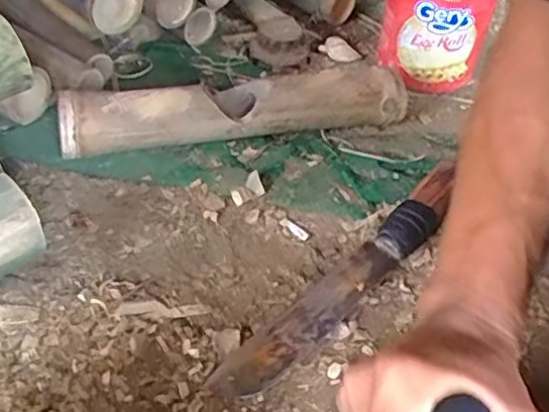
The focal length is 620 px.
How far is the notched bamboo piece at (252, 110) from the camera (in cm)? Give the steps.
Opposite edges: (58, 125), (407, 93)
Physical span ~ 39.5 cm
Apparent span = sqrt((407 - 58)**2 + (125 - 93)**2) = 350 px
Distance = focal length * physical span / apparent span = 620 * 39.5 / 350 = 70.0 cm
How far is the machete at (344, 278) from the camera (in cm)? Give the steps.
Opposite edges: (215, 394), (454, 176)
Physical span ~ 28.6 cm
Apparent span = sqrt((454 - 215)**2 + (394 - 176)**2) = 323 px
Distance = focal length * physical span / apparent span = 620 * 28.6 / 323 = 54.9 cm
